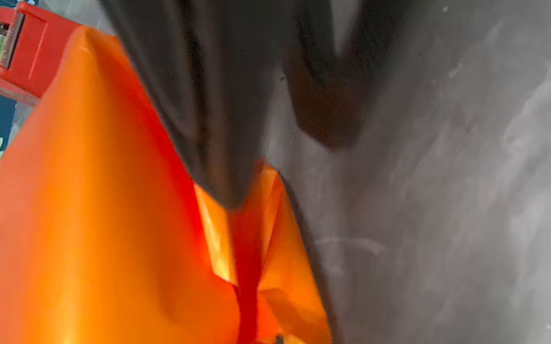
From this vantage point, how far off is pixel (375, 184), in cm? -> around 12.8 cm
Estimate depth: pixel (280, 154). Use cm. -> around 16.6 cm
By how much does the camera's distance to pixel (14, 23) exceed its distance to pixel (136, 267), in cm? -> around 16.5 cm
